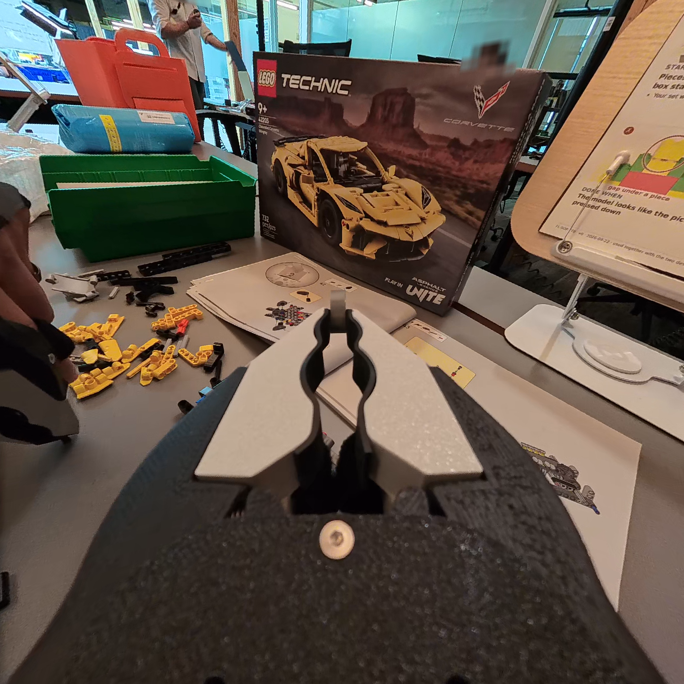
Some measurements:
Seen from the camera, the point at x=250, y=35 lies at a depth of 443.8 centimeters.
The camera sees the point at x=351, y=455 at a depth of 23.2 centimeters.
Measured point to point, the point at x=386, y=371 and the point at x=351, y=455 are 16.1 centimeters apart.
Of the point at x=386, y=371 and the point at x=346, y=226, the camera is closer to the point at x=386, y=371.
In this photo, of the point at x=372, y=4 and the point at x=187, y=353, the more distant one is the point at x=372, y=4.
The point at x=675, y=106 sits 24.9 centimeters from the camera.
